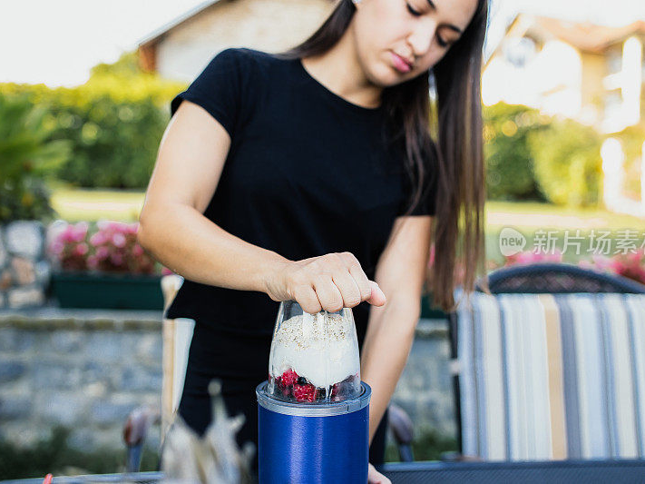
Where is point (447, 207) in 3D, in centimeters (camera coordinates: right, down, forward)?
(29, -8, 138)

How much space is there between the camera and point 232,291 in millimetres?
1237

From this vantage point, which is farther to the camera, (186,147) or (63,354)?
(63,354)

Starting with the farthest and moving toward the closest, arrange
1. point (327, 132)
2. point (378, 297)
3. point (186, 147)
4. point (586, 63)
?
point (586, 63) → point (327, 132) → point (186, 147) → point (378, 297)

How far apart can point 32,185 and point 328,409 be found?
12.0 ft

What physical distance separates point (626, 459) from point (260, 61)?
1159mm

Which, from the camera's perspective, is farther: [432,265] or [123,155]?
[123,155]

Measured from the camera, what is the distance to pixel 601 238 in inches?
167

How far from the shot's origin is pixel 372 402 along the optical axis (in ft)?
3.82

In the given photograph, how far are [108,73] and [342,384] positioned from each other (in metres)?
16.4

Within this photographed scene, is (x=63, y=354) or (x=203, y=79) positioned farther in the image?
(x=63, y=354)

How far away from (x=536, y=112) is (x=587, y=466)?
39.1ft

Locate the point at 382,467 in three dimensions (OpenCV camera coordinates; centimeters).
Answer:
(12, 44, 117)

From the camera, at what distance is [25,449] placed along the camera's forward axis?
320cm

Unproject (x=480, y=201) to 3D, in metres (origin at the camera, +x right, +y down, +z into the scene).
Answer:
(0.37, -0.10, 1.38)

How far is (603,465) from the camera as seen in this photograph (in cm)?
125

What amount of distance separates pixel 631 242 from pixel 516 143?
937 cm

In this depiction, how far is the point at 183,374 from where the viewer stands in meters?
1.79

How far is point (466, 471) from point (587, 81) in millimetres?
20314

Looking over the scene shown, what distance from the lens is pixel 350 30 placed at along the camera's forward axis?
4.32 feet

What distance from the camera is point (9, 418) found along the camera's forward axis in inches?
128

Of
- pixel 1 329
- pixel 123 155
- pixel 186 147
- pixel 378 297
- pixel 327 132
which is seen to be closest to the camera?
pixel 378 297

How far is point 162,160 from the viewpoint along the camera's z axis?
40.6 inches
